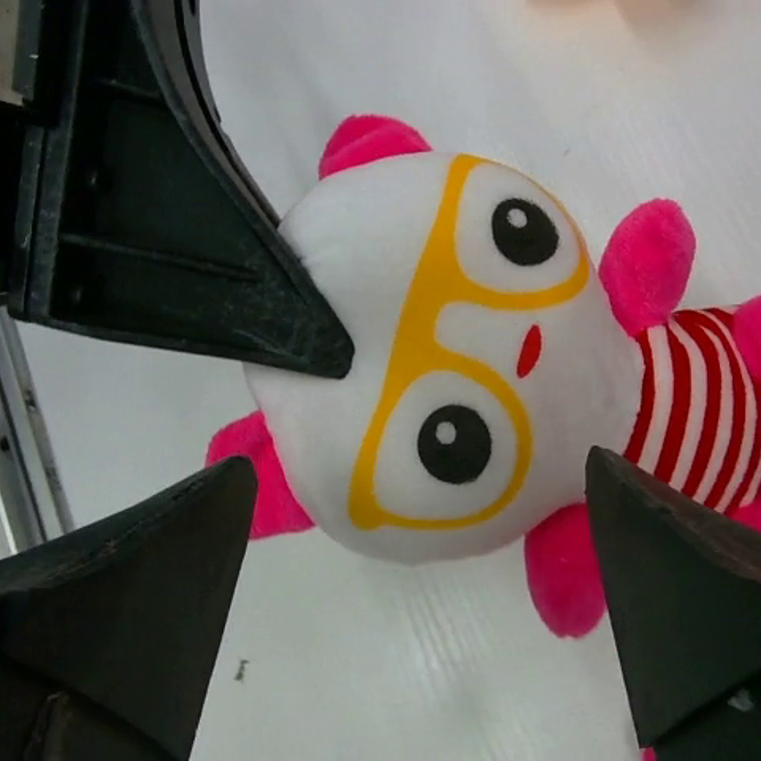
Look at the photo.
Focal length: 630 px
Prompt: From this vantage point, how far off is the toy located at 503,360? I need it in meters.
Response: 0.169

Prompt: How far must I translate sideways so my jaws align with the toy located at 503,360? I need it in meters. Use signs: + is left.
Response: -0.022

